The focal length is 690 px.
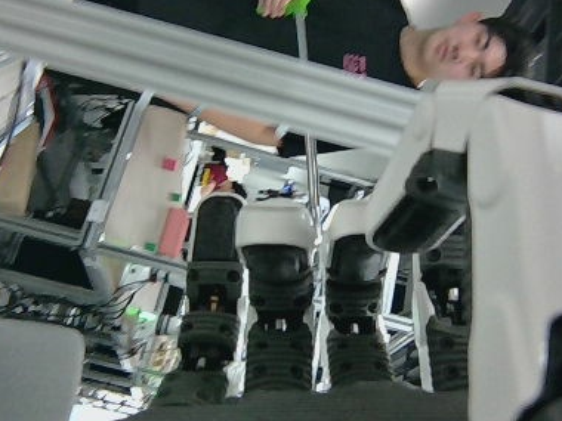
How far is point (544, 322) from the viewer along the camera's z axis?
10.2 centimetres

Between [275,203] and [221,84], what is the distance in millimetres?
450

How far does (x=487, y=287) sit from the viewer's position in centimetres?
11.2

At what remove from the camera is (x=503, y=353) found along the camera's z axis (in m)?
0.105

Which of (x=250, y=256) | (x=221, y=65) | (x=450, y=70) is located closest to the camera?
(x=250, y=256)

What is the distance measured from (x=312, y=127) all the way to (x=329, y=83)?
1.72 inches

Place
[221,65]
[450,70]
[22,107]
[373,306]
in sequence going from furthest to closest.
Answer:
[450,70] > [22,107] > [221,65] > [373,306]

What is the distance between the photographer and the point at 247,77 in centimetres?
62.7

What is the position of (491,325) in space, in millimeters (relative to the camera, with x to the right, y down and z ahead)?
(34, 18, 108)

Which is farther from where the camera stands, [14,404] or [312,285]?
[14,404]

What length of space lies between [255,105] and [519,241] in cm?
53.8

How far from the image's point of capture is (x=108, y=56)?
62.7 centimetres

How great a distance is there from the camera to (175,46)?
0.625 metres

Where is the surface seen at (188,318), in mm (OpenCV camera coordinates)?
(-28, 33, 209)

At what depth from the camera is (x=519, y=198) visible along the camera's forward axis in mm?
114

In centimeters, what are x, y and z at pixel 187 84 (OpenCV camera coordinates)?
(-8.6, -11.5, 63.1)

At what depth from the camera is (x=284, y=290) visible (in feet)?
0.640

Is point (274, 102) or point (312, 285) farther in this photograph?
point (274, 102)

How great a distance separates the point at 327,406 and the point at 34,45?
0.585 m

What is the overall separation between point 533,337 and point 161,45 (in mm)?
568

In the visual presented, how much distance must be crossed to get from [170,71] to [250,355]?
46.9 cm

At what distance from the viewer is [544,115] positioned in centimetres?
12.3

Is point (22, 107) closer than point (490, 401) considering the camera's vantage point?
No
